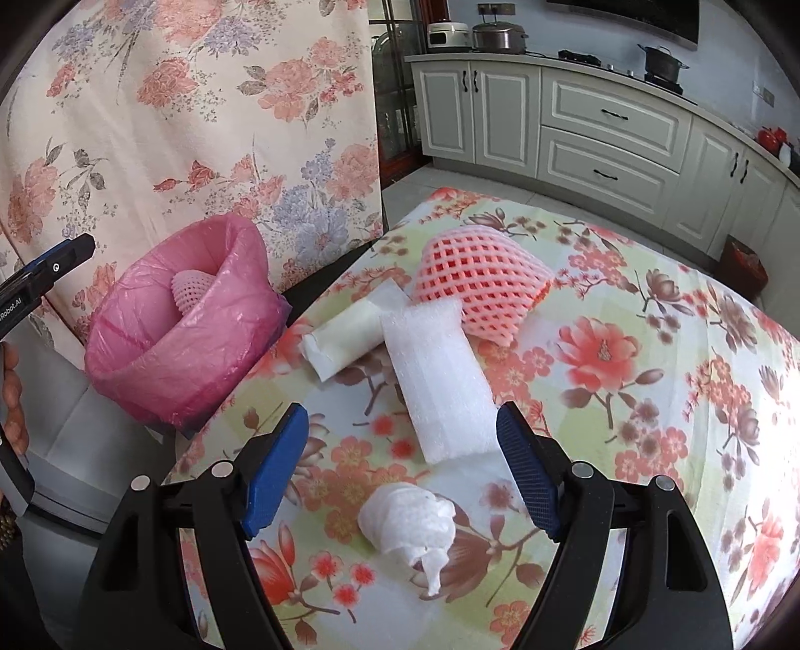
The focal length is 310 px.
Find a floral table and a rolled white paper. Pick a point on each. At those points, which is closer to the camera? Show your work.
Floral table: pixel (650, 400), depth ≈ 17.7 cm
Rolled white paper: pixel (344, 335), depth ≈ 23.3 cm
Comparison: 17.7 < 23.3
Answer: floral table
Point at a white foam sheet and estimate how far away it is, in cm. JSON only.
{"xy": [439, 385], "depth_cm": 18.0}
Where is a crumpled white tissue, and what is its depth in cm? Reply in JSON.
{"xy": [410, 520], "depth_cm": 12.1}
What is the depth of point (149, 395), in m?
0.20
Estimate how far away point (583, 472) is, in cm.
6.7
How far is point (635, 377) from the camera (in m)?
0.19
